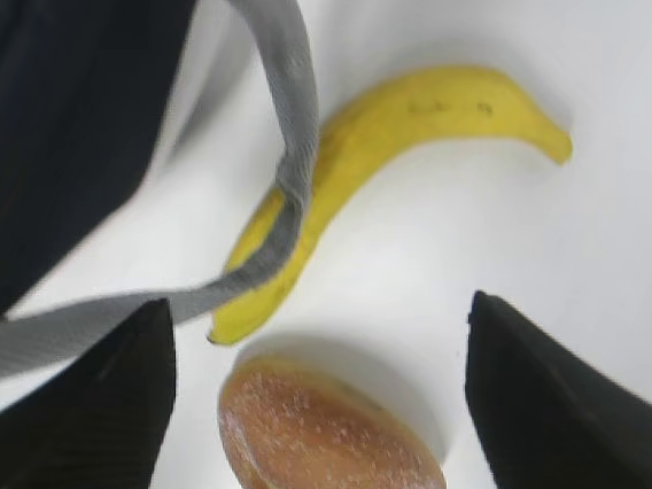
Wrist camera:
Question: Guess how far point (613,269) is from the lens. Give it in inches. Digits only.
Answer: 11

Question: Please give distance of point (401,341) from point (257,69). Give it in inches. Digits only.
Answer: 6

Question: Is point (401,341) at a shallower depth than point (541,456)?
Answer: no

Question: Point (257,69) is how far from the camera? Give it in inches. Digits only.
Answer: 11

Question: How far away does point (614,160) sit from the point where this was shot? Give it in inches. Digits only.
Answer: 11

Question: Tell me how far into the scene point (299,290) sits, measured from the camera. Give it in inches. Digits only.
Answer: 12

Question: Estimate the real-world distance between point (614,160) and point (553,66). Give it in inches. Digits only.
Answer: 2

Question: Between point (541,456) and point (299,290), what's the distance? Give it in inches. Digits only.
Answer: 8

